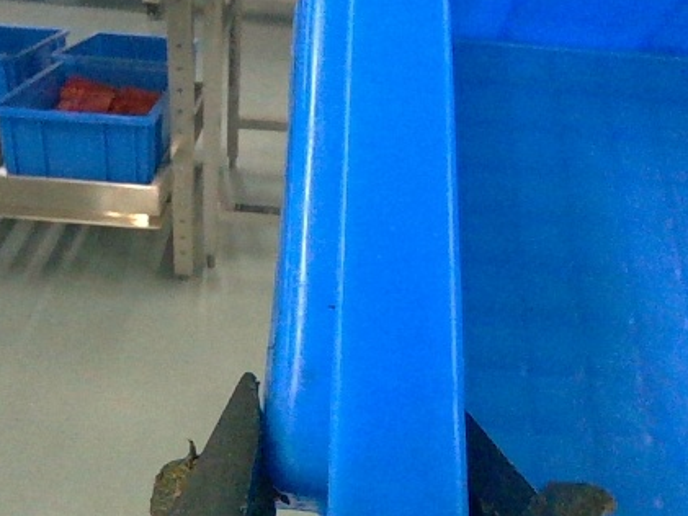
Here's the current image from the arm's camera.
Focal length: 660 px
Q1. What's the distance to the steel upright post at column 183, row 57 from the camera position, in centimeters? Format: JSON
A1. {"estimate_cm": 139.1}

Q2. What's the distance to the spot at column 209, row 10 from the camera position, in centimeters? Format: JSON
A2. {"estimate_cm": 141.7}

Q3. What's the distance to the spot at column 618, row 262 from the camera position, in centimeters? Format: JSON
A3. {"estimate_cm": 26.6}

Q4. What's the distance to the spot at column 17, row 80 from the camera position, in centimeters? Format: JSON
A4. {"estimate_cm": 180.7}

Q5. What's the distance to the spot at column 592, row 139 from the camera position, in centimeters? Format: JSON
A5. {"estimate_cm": 28.9}

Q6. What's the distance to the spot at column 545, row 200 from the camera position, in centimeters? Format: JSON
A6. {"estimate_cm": 27.2}

